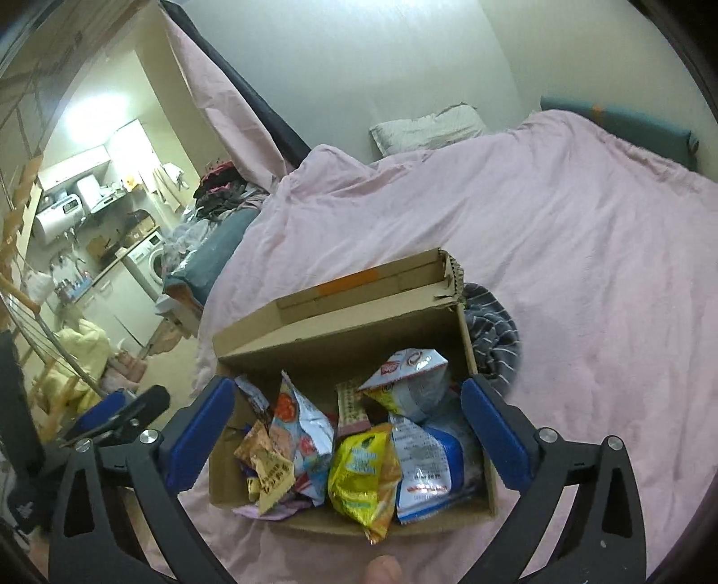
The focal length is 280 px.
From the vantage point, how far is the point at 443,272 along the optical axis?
0.380 metres

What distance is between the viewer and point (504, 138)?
782 millimetres

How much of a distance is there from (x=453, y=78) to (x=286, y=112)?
97.3 cm

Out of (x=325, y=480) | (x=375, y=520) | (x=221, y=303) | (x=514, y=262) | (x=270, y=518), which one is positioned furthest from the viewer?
(x=221, y=303)

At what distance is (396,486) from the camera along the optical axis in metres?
0.183

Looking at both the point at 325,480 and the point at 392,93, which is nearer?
the point at 325,480

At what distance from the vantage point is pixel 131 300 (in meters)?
2.007

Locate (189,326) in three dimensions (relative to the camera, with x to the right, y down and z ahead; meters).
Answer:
(-0.616, 0.107, 0.946)

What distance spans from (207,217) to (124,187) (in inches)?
95.58

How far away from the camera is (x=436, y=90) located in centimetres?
116.2

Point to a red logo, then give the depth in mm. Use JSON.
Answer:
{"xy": [390, 368], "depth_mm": 247}

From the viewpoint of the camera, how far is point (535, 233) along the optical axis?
419 mm

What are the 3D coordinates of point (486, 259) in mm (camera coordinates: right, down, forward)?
(246, -70, 445)

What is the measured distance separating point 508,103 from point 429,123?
55.6 centimetres

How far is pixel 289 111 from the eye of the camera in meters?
1.283

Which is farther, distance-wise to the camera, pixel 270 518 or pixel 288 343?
pixel 288 343

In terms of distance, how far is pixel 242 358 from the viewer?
0.981 feet

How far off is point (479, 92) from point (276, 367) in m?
1.709
